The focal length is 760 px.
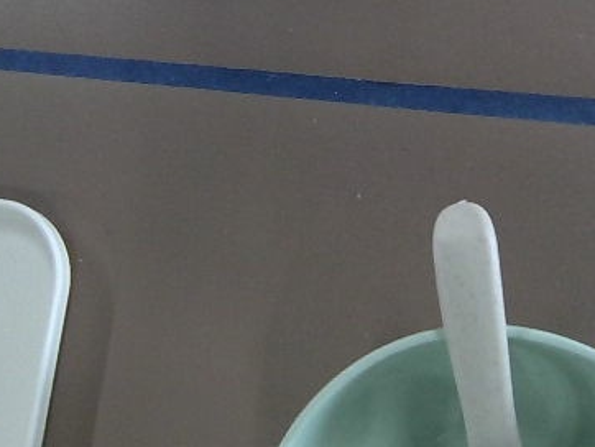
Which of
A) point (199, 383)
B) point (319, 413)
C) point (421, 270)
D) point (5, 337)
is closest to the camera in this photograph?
point (319, 413)

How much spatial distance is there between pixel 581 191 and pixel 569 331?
0.159ft

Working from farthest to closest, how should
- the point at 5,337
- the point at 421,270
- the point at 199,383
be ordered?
the point at 5,337, the point at 199,383, the point at 421,270

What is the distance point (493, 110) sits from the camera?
27.0cm

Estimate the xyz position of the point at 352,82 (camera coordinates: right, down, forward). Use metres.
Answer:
(0.021, -0.054, 0.291)

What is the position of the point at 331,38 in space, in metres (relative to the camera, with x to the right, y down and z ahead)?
(0.013, -0.073, 0.296)

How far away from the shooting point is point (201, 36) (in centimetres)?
31.6

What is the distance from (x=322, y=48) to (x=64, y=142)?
117 millimetres

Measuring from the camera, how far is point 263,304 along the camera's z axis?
0.29 m

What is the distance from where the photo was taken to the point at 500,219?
0.27 m

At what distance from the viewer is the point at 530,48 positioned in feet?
0.88

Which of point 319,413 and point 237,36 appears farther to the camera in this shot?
point 237,36

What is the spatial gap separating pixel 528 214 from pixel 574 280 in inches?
1.09

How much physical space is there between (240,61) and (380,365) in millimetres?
146

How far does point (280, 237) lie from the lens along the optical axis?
0.29 meters

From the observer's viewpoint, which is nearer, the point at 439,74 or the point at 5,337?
the point at 439,74

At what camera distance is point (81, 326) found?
314 millimetres

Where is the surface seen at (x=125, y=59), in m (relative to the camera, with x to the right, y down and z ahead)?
(-0.072, -0.069, 0.326)

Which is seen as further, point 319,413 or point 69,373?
point 69,373

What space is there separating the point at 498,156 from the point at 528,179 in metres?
0.01

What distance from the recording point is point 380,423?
0.787ft

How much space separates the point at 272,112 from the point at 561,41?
113 millimetres

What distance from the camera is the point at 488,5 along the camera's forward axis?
0.28 m
